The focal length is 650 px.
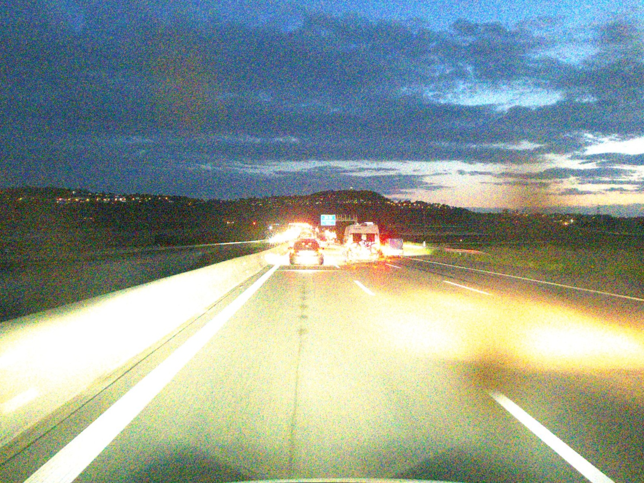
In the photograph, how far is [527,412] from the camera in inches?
231

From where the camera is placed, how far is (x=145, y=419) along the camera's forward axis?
18.8 ft

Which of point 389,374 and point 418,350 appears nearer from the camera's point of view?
point 389,374

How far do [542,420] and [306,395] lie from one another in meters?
2.21

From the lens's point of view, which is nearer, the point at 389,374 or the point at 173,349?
the point at 389,374

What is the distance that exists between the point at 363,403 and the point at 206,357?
9.71ft

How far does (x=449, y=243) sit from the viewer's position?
6574cm

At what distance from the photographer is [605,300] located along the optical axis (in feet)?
56.1

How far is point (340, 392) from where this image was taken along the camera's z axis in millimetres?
6591

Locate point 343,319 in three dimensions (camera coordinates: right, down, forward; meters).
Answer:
(0.42, 1.43, 12.47)

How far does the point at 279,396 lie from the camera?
6.32 m

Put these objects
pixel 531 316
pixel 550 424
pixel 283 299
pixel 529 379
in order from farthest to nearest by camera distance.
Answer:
pixel 283 299 → pixel 531 316 → pixel 529 379 → pixel 550 424

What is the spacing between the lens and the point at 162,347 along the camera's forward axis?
9.14 metres

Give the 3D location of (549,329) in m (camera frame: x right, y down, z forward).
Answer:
(4.02, 1.47, 11.50)

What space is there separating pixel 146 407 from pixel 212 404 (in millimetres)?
593

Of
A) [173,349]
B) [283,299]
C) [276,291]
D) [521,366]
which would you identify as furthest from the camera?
[276,291]

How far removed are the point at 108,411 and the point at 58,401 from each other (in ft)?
1.41

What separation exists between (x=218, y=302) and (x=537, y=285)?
12474mm

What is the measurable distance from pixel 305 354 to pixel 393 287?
13019 mm

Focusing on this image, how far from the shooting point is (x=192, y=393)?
644 centimetres

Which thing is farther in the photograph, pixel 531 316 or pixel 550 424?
pixel 531 316

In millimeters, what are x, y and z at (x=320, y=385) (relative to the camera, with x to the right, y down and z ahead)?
(-19, 1452, 6895)

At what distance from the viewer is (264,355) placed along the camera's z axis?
862cm
